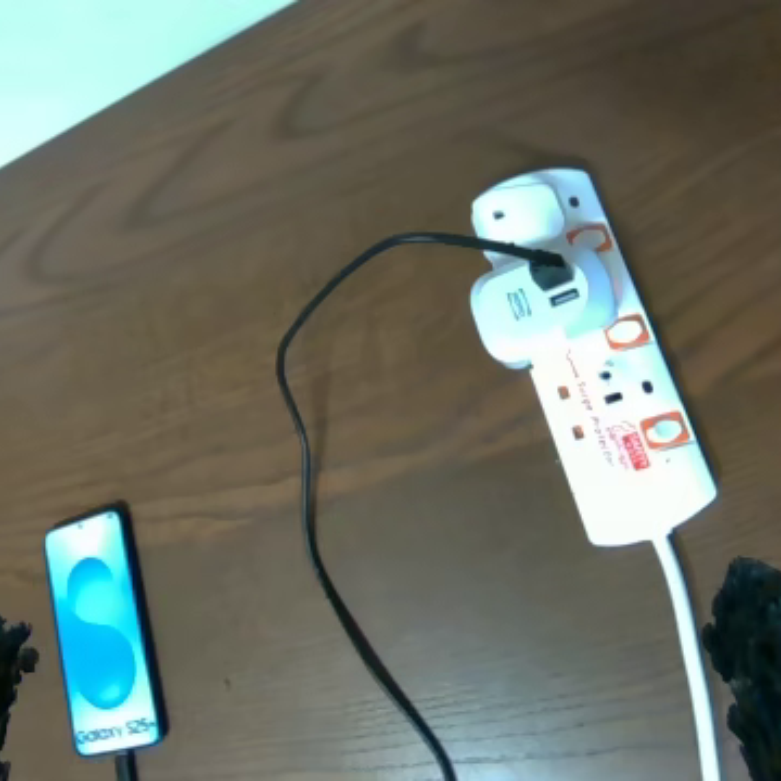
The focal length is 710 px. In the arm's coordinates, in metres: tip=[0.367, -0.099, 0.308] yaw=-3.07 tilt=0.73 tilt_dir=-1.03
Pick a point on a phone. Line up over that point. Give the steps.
Phone: pixel (92, 556)
Going straight down, the gripper lands at: (556, 565)
Gap right in the picture: about -0.314 m
Gap up in the picture: about -0.001 m
Picture right, in the arm's axes = (cos(yaw), sin(yaw)) = (cos(-3.07), sin(-3.07)) = (-0.997, -0.072)
Picture up, in the arm's axes = (-sin(yaw), cos(yaw)) = (0.072, -0.997)
Move = gap right * picture right + gap up * picture up = -0.314 * (-0.997, -0.072) + (-0.001) * (0.072, -0.997) = (0.313, 0.024) m
Goal = tip + move = (0.367, -0.099) + (0.313, 0.024) = (0.680, -0.075) m
Length of the move = sqrt(0.313^2 + 0.024^2) = 0.314 m
Lined up already (within 0.02 m)? 0.314 >= 0.02, so no
